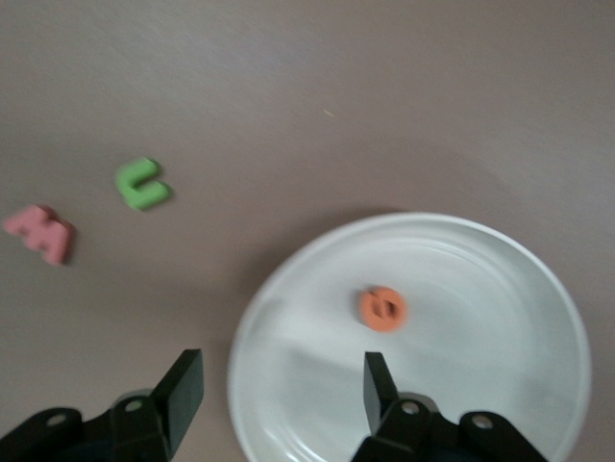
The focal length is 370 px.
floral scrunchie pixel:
not in frame
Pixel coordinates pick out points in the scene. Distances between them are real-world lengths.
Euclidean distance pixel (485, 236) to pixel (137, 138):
201 millimeters
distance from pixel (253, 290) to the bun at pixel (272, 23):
no bun in this image
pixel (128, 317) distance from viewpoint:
228 millimeters
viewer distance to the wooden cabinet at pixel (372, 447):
wooden cabinet not found
